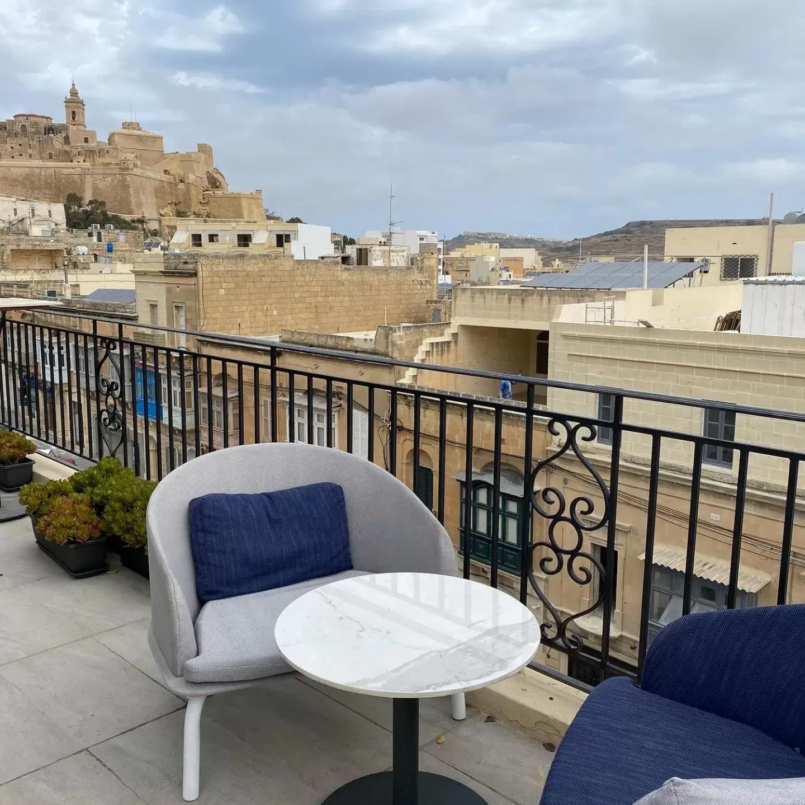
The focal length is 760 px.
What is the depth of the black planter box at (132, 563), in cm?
350.6
